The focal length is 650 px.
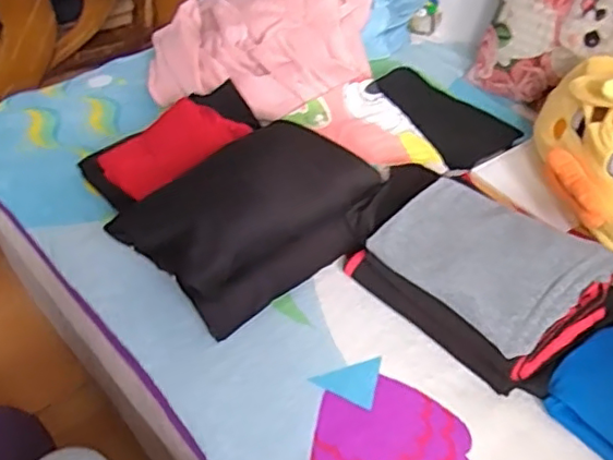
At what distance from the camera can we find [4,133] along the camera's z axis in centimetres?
109.8

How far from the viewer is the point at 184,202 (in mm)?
759

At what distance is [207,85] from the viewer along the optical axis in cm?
108.3

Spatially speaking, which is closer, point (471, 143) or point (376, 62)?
point (471, 143)

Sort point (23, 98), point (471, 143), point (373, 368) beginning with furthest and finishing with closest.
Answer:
point (23, 98) > point (471, 143) > point (373, 368)

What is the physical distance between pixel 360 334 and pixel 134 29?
4.502 ft

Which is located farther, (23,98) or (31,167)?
(23,98)

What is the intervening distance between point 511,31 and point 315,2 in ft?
1.141

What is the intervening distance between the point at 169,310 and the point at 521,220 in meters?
0.443

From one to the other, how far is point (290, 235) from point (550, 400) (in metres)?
0.340

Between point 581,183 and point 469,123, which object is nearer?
point 581,183

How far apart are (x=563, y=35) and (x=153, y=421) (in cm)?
83.3

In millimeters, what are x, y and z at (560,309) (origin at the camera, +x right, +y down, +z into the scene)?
(259, 81, 663)

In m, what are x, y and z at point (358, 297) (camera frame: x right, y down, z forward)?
(0.066, 0.086, 0.829)

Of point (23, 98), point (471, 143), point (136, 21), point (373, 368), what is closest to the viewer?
point (373, 368)

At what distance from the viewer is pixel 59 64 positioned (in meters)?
1.671

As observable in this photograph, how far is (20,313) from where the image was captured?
4.472 feet

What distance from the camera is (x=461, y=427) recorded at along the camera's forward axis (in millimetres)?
686

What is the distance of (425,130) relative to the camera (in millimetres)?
1053

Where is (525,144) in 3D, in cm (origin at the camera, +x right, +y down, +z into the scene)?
(35.1, -13.8, 104.1)

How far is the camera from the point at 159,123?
101.6 cm

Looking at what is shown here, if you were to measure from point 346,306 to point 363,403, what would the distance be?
14.6cm

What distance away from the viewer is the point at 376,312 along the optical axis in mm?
810
